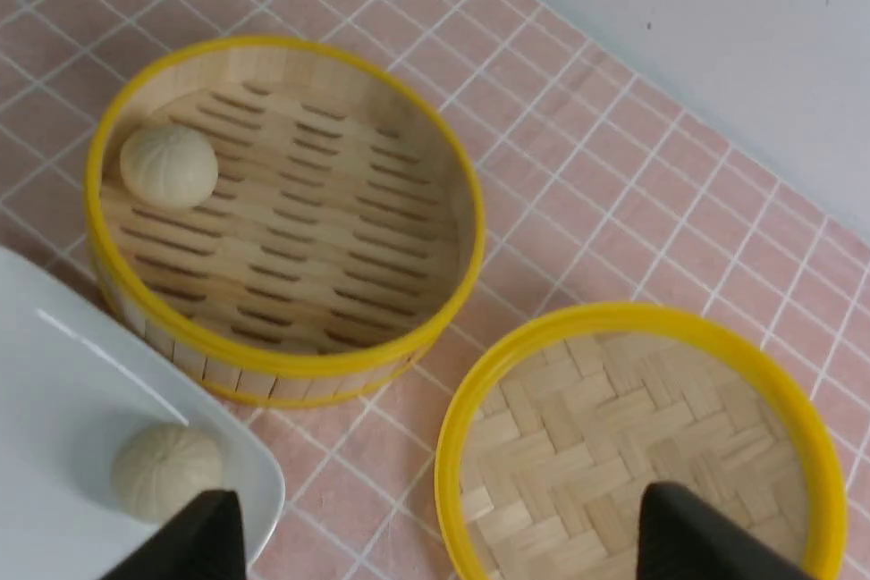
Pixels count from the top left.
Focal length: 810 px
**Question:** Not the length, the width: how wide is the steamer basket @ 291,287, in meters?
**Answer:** 0.22 m

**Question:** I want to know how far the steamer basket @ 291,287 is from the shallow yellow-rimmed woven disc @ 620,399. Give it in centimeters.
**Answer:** 21 cm

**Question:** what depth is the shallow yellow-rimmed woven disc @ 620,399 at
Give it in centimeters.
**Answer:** 49 cm

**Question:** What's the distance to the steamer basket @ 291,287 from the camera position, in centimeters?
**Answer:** 47 cm

